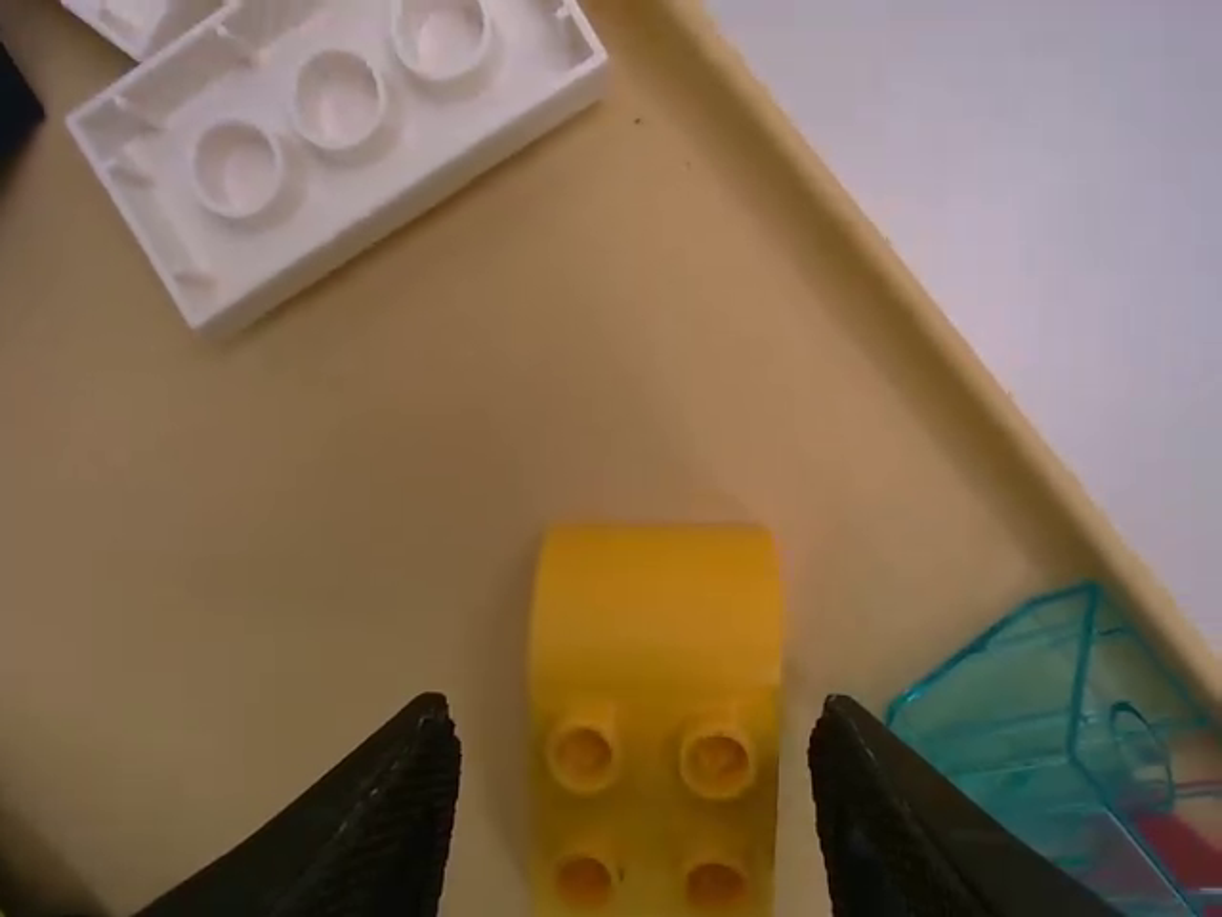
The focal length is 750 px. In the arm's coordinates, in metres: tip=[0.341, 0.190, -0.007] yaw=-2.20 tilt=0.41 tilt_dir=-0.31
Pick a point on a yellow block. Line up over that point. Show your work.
Yellow block: at (653, 633)
Where the gripper would land: (631, 736)
Error right in the picture ≈ 0.003 m
Error up in the picture ≈ 0.016 m
Picture right, in the arm's axes = (cos(yaw), sin(yaw)) = (cos(-2.20), sin(-2.20)) = (-0.589, -0.808)
Picture up, in the arm's axes = (-sin(yaw), cos(yaw)) = (0.808, -0.589)
Move = error right · picture right + error up · picture up = 0.003 · (-0.589, -0.808) + 0.016 · (0.808, -0.589) = (0.011, -0.012) m
Goal = tip + move = (0.341, 0.190) + (0.011, -0.012) = (0.352, 0.178) m
Length of the move = √(0.011² + (-0.012)²) = 0.016 m
Lined up already (within 0.02 m)? 0.016 < 0.02, so yes
